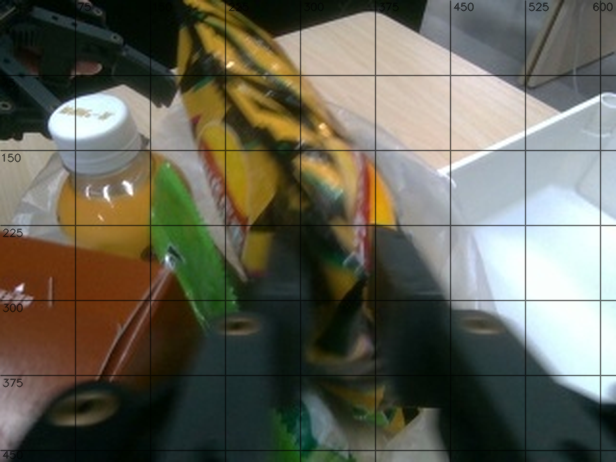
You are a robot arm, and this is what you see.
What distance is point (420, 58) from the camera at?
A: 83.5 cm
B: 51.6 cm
B
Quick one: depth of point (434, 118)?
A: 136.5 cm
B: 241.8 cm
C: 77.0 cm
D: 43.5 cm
D
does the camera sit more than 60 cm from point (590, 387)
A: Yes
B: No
B
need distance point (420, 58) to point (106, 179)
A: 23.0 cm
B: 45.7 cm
B
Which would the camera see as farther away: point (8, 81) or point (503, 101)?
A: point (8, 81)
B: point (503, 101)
B
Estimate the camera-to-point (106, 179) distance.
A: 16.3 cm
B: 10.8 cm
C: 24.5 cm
A
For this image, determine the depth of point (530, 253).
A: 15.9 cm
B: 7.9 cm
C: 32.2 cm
C
